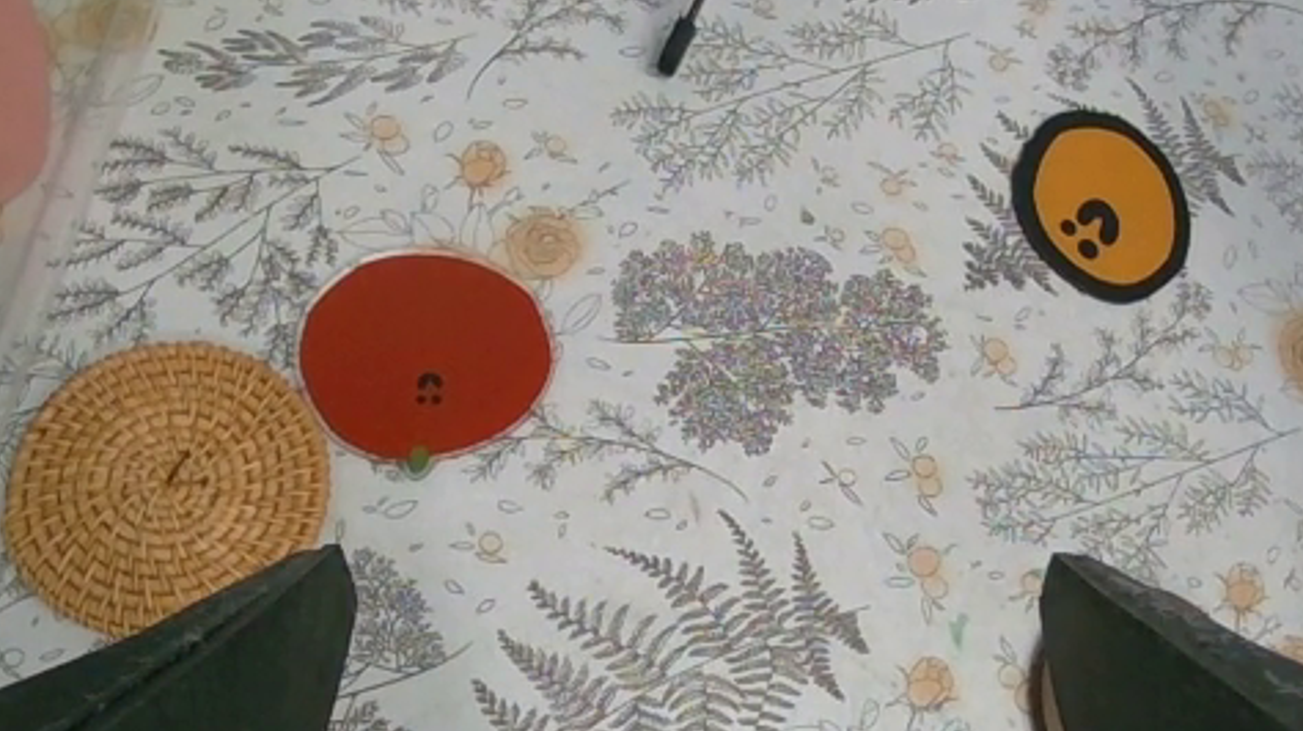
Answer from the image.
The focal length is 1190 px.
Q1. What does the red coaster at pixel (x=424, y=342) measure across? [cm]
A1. It measures about 8.4 centimetres.

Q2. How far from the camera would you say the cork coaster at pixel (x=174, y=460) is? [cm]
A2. Close to 38.2 centimetres.

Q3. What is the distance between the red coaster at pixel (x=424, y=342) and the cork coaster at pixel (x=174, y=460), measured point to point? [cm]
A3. It's about 9.1 centimetres.

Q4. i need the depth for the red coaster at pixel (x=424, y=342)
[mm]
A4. Somewhere near 416 millimetres.

